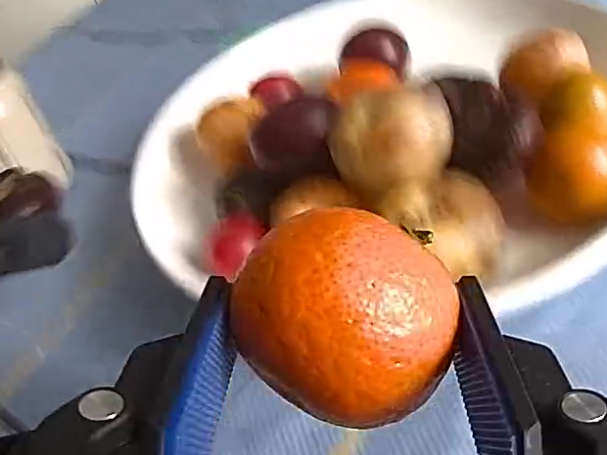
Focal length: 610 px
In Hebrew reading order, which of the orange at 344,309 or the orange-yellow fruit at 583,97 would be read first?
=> The orange-yellow fruit
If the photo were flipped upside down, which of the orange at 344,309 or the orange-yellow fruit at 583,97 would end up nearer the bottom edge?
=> The orange-yellow fruit
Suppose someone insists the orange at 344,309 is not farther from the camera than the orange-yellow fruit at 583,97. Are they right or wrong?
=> Right
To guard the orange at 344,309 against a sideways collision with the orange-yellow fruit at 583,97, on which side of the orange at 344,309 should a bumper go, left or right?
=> Right
